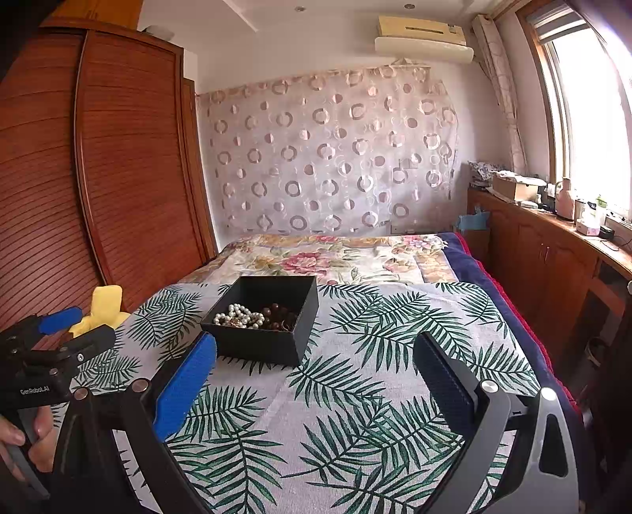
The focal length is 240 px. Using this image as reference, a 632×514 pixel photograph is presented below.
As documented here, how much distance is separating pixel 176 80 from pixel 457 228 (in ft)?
7.060

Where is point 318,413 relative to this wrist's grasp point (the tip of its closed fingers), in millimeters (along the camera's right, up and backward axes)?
(2, -111, -84)

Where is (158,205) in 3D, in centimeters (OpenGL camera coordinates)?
(-79.1, 31.0, -101.9)

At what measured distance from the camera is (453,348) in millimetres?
262

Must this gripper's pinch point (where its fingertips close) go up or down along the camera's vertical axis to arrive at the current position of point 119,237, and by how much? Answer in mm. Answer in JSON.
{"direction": "up", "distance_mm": 161}

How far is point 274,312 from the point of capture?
333 millimetres

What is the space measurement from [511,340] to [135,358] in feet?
1.827

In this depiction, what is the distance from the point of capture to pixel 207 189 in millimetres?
2203

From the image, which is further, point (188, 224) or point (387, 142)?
point (387, 142)

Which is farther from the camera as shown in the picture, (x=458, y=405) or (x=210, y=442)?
(x=210, y=442)

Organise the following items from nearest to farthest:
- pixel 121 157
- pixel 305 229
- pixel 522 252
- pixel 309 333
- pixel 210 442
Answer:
pixel 210 442, pixel 309 333, pixel 121 157, pixel 522 252, pixel 305 229

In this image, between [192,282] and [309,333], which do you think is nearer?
[309,333]

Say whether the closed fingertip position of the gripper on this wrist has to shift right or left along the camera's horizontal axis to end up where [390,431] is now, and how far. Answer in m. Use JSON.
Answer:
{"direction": "right", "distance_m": 0.070}

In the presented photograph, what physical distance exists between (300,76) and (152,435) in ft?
7.697

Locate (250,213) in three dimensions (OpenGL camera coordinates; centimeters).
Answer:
(-61.9, 51.6, -225.8)

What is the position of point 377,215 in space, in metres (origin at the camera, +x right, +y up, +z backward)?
(0.559, 0.455, -2.091)

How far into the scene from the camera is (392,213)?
6.759 feet

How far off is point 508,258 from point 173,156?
85.94 inches

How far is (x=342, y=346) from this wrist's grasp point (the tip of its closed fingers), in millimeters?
185

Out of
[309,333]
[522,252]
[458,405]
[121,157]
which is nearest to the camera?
[458,405]

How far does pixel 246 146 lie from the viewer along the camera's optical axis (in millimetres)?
1983

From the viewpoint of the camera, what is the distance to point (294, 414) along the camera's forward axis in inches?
8.43

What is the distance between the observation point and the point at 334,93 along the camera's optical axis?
1685mm

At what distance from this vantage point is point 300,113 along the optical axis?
1.802 m

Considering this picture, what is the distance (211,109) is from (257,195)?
1.035 meters

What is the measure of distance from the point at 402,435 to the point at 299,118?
2.198m

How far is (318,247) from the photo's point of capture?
4.645 ft
